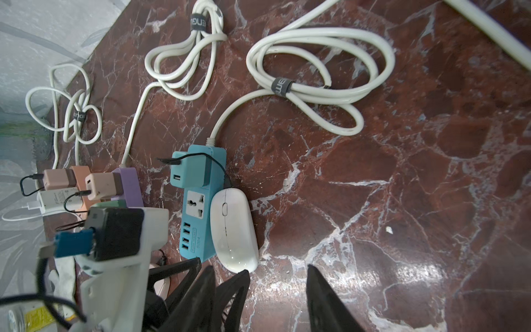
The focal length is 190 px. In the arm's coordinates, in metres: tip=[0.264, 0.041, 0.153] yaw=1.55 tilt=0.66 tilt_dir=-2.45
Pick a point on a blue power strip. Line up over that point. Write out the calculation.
Blue power strip: pixel (196, 244)
Spot straight below the gripper: (315, 214)
Gap right in the picture ≈ -0.162 m
Gap up in the picture ≈ -0.052 m
Picture right, in the arm's axes = (cos(yaw), sin(yaw)) = (cos(1.55), sin(1.55)) = (0.021, 1.000)
Picture up, in the arm's axes = (-sin(yaw), cos(yaw)) = (-1.000, 0.021)
Move = gap right * picture right + gap up * picture up = -0.162 * (0.021, 1.000) + (-0.052) * (-1.000, 0.021) = (0.049, -0.163) m
Goal = tip + move = (0.264, 0.041) + (0.049, -0.163) = (0.313, -0.122) m
Distance to move = sqrt(0.049^2 + (-0.163)^2) = 0.170 m
Lined up to begin with (within 0.02 m)? 0.170 >= 0.02, so no
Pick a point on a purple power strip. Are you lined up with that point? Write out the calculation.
Purple power strip: pixel (131, 195)
Spot straight below the gripper: (315, 214)
Gap right in the picture ≈ -0.341 m
Gap up in the picture ≈ 0.003 m
Picture right, in the arm's axes = (cos(yaw), sin(yaw)) = (cos(1.55), sin(1.55)) = (0.021, 1.000)
Picture up, in the arm's axes = (-sin(yaw), cos(yaw)) = (-1.000, 0.021)
Move = gap right * picture right + gap up * picture up = -0.341 * (0.021, 1.000) + 0.003 * (-1.000, 0.021) = (-0.010, -0.341) m
Goal = tip + move = (0.264, 0.041) + (-0.010, -0.341) = (0.254, -0.300) m
Distance to move = sqrt((-0.010)^2 + (-0.341)^2) = 0.341 m
Lined up (within 0.02 m)? 0.341 >= 0.02, so no
